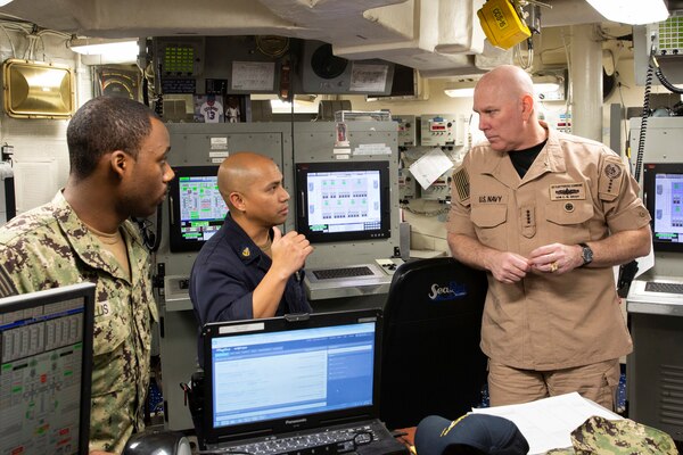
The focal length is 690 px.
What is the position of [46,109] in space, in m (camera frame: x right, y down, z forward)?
(-2.67, -1.07, 6.23)

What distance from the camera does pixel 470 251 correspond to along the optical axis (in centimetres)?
260

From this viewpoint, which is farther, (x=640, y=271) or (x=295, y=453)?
(x=640, y=271)

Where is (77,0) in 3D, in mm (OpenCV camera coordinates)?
(-1203, -1037, 3146)

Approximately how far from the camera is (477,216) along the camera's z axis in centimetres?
270

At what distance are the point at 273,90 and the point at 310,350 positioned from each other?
3.04 meters

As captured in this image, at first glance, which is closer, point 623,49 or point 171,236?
point 171,236

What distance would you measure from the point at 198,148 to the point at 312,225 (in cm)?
86

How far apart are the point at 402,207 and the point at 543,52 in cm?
239

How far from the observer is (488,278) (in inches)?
102

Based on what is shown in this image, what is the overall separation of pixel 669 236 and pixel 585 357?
156 cm

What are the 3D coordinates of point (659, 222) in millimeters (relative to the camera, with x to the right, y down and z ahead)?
(1729, -28, 3746)

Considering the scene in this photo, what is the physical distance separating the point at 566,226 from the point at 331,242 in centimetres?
213

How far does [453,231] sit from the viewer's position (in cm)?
284

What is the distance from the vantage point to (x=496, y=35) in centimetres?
340

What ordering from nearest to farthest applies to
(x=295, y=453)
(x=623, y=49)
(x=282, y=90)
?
(x=295, y=453)
(x=282, y=90)
(x=623, y=49)

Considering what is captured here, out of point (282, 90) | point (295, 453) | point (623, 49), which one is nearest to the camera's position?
point (295, 453)

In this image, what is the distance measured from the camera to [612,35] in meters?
6.65

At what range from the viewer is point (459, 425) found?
48.5 inches

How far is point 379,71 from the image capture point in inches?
185

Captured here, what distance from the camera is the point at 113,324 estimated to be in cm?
171

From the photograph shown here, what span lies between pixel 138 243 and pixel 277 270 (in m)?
0.43

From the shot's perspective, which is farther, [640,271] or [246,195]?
[640,271]
